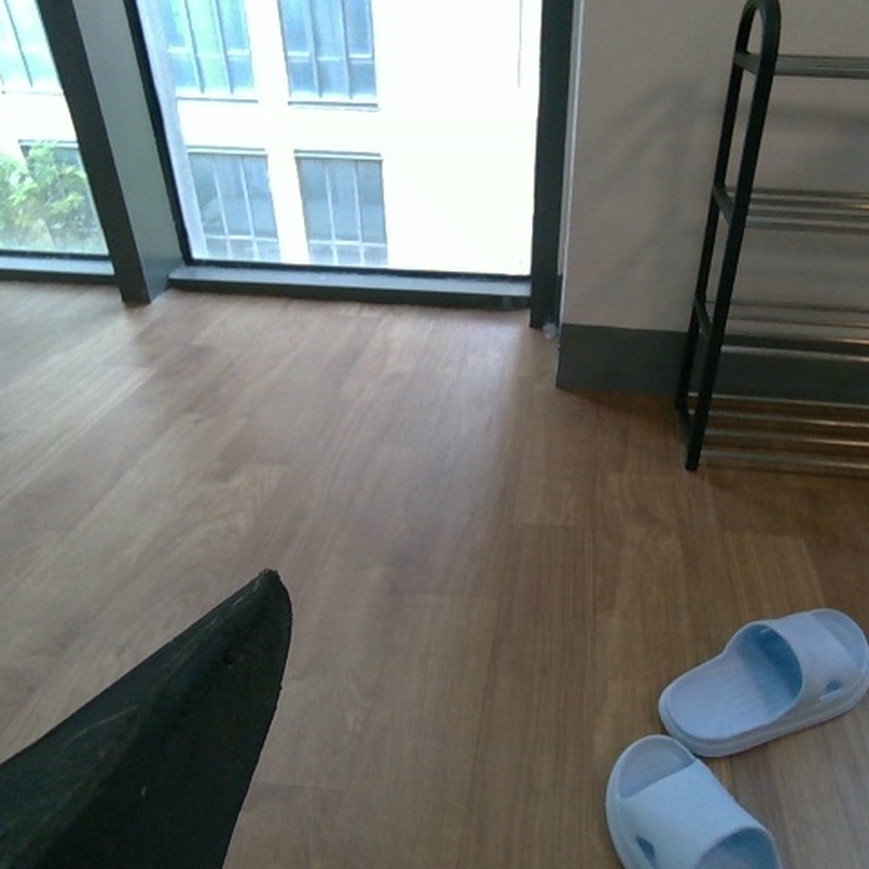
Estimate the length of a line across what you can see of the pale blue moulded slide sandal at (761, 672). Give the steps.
Physical size ≈ 10.2 cm
Edge pixels: (745, 627), (784, 734)
Apparent size = √((784 - 745)² + (734 - 627)²) = 114 px
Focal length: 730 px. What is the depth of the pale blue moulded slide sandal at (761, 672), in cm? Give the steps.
Distance = focal length · physical size / apparent size = 730 · 10.2 / 114 = 65.3 cm
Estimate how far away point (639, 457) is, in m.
1.036
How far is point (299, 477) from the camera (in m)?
0.980
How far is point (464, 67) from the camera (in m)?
1.466
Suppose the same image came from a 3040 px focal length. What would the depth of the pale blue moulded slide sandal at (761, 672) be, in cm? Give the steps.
Distance = focal length · physical size / apparent size = 3040 · 10.2 / 114 = 272.0 cm
